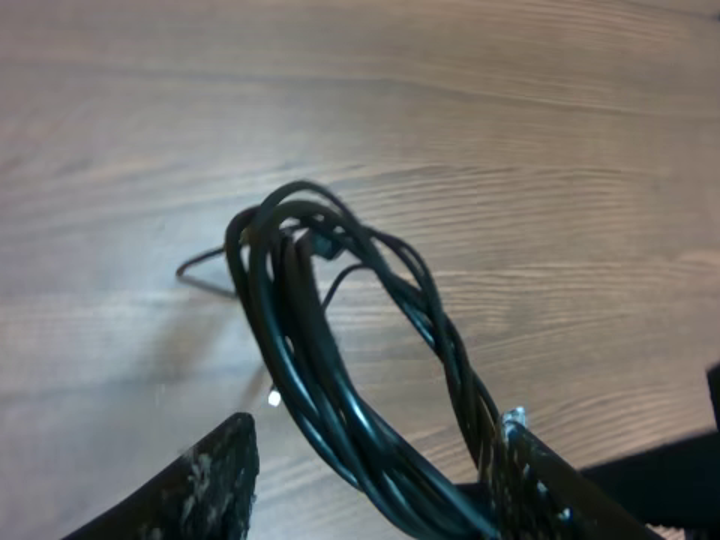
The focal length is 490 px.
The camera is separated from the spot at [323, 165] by 50.6 centimeters.
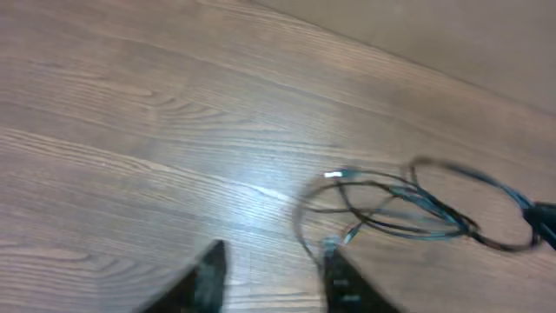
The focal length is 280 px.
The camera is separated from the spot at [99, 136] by 46.8 centimeters.
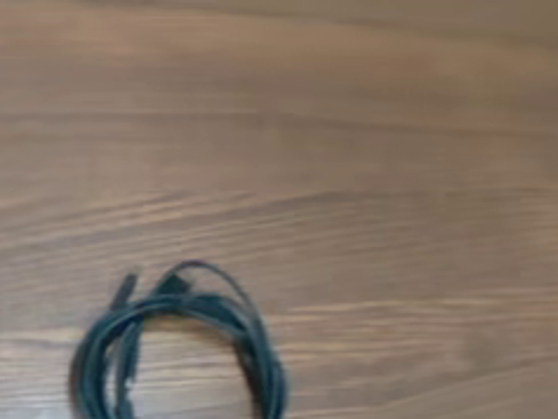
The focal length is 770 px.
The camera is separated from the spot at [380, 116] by 84.8 centimeters.
